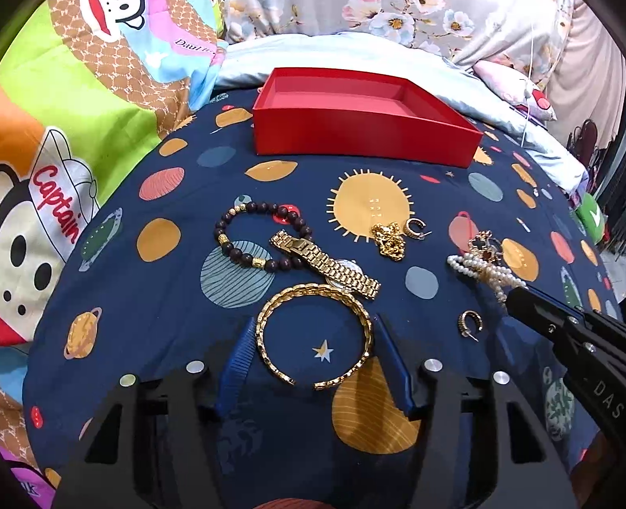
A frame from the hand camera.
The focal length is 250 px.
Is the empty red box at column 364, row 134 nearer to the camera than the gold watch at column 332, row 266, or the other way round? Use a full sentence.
Looking at the gold watch at column 332, row 266 and the empty red box at column 364, row 134, what sits nearer the lens is the gold watch.
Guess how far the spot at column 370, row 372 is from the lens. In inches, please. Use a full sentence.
Measured from the camera, the spot at column 370, row 372 is 4.4 in away.
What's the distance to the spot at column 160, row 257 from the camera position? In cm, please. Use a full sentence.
From the viewpoint of this photo, the spot at column 160, row 257 is 14.5 cm away.
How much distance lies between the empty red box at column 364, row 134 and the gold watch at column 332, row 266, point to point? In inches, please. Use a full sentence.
The Euclidean distance from the empty red box at column 364, row 134 to the gold watch at column 332, row 266 measures 5.5 in.
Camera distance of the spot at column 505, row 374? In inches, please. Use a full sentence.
From where the picture was taken, the spot at column 505, row 374 is about 2.4 in away.
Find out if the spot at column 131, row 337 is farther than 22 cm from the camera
No.
